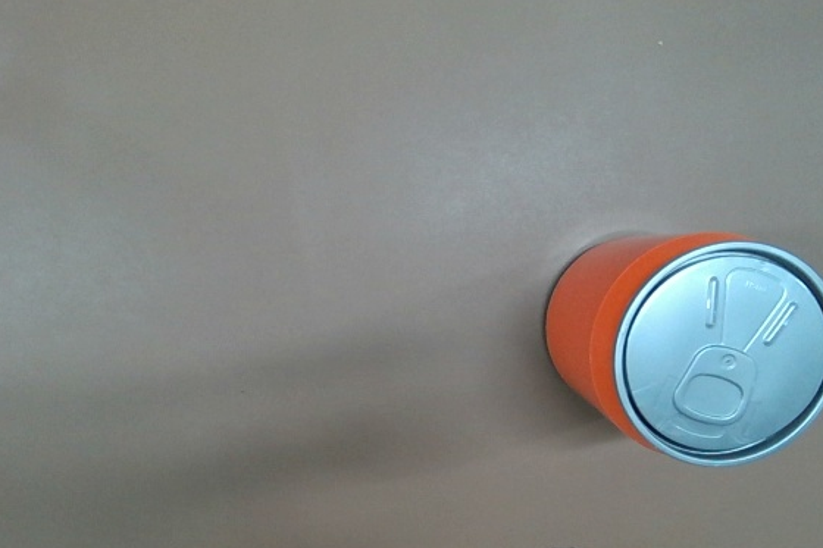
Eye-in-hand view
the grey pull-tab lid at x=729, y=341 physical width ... 16.3 cm.
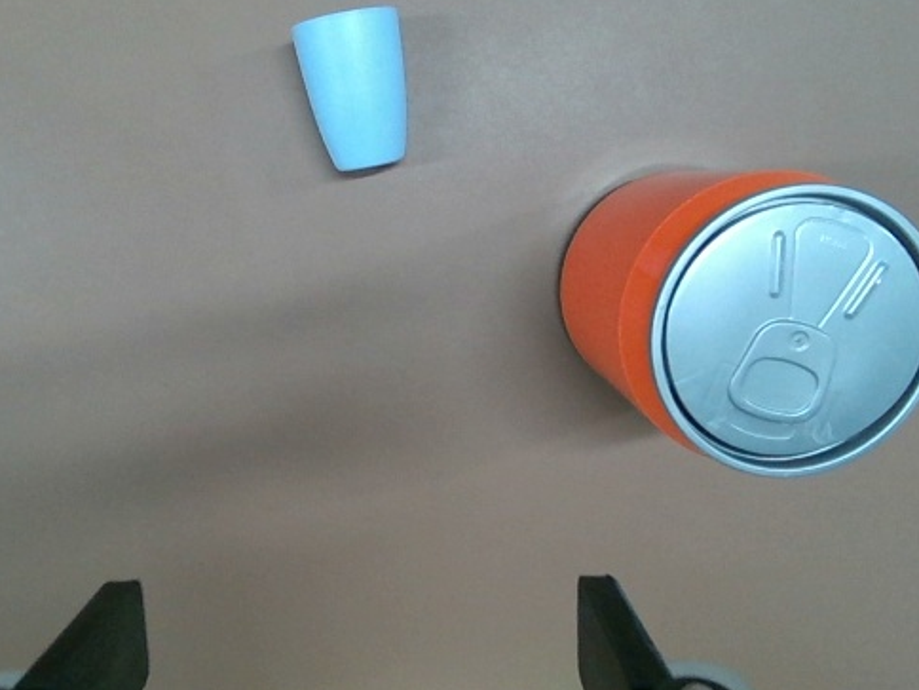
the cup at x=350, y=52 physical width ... 7.1 cm.
